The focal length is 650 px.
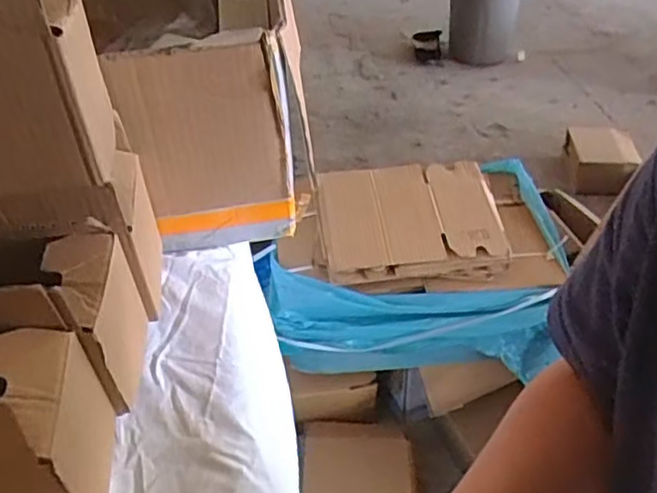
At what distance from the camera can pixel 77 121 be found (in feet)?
1.387

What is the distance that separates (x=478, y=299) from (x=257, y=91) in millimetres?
512

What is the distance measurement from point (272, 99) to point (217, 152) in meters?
0.069

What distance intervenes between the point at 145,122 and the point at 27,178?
0.406 feet

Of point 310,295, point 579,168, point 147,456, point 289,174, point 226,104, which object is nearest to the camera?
point 147,456

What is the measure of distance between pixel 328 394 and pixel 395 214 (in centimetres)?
32.4

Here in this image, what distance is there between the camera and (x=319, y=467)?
111.4 cm

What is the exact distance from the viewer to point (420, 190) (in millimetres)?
1053

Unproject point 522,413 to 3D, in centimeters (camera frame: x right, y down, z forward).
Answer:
(10.6, 9.2, 35.7)

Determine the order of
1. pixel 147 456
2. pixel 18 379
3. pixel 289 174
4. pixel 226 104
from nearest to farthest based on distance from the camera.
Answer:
pixel 18 379, pixel 147 456, pixel 226 104, pixel 289 174

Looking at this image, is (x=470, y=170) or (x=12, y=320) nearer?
(x=12, y=320)

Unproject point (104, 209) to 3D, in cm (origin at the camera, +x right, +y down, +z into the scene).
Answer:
(-16.2, -2.7, 47.1)

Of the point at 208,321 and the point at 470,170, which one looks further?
the point at 470,170

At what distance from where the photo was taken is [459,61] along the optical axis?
2.379m

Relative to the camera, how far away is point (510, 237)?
3.316ft

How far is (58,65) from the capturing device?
1.287ft

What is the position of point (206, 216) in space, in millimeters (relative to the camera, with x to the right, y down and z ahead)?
(-120, -30, 642)

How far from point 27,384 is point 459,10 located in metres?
2.346

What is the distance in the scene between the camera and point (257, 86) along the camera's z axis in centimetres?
54.8

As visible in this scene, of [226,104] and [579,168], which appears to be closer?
[226,104]

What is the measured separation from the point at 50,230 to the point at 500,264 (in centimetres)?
65.1

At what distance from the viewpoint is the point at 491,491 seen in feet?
1.049

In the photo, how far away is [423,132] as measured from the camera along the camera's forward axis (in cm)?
197.6
